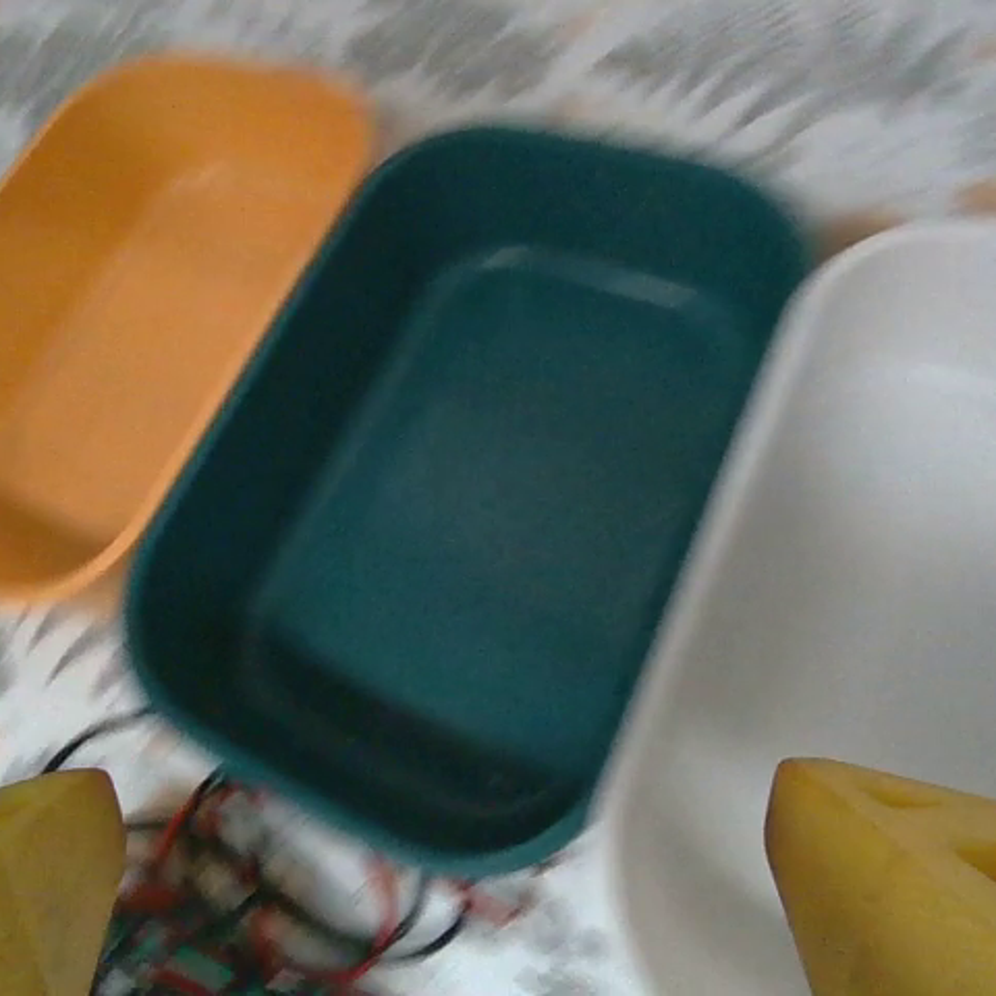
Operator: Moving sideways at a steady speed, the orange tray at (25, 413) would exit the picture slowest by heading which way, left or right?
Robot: right
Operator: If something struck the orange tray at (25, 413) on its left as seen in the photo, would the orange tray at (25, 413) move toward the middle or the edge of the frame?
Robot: the middle
